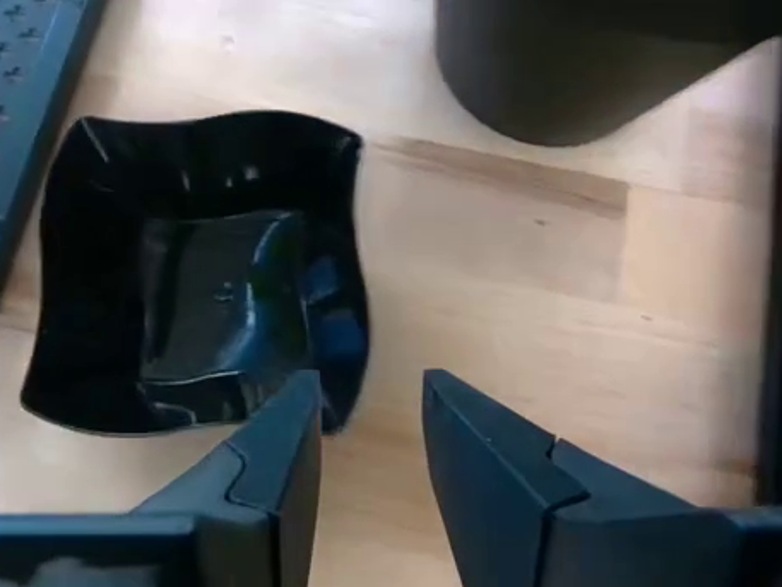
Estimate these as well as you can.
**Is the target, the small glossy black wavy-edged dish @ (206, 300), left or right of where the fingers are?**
left

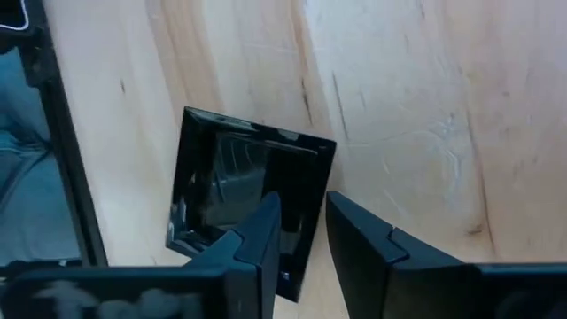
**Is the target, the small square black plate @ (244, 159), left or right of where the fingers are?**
left

